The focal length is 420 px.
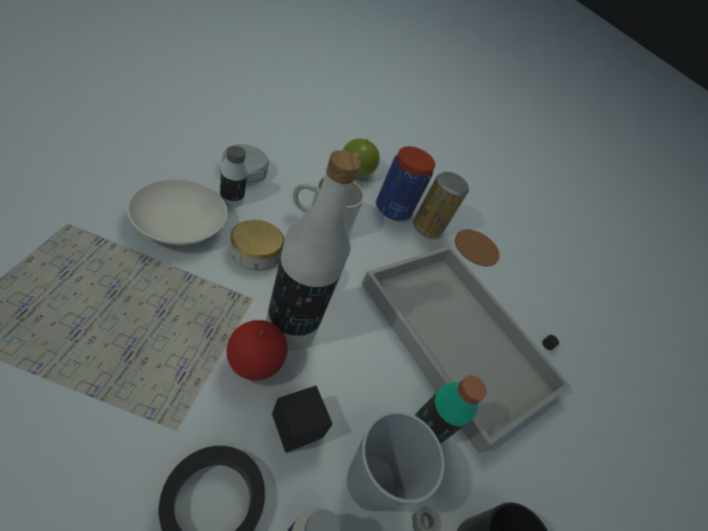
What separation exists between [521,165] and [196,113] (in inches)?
33.21

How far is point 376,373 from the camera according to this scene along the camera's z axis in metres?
0.607

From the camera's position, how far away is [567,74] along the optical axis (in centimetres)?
184.4

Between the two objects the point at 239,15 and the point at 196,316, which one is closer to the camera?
the point at 196,316

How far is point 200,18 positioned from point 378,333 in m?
1.069

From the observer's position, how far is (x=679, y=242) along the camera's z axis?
1133 mm

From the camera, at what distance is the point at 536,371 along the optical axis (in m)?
0.690

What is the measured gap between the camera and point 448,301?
0.738 m

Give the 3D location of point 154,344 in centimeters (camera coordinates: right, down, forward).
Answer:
(-25.7, 10.2, 54.1)

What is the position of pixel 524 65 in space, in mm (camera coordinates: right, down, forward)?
(710, -832, 1748)

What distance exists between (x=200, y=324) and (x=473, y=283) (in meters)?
0.465

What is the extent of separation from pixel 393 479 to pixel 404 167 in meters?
0.504

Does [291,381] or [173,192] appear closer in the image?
[291,381]

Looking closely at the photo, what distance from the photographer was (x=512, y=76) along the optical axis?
1620mm

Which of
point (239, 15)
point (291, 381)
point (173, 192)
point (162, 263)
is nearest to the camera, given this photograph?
point (291, 381)

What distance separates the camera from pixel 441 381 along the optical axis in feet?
1.968

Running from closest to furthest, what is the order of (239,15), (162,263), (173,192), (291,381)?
(291,381), (162,263), (173,192), (239,15)

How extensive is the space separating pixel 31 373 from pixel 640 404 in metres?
0.895

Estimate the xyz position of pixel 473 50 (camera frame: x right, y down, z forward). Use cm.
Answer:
(48.4, -87.0, 169.4)

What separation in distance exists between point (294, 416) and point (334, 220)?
0.753 ft

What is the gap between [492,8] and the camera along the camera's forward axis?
223.9 centimetres

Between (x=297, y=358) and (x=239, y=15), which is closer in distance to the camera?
(x=297, y=358)

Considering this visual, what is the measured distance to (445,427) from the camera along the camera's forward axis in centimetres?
51.0
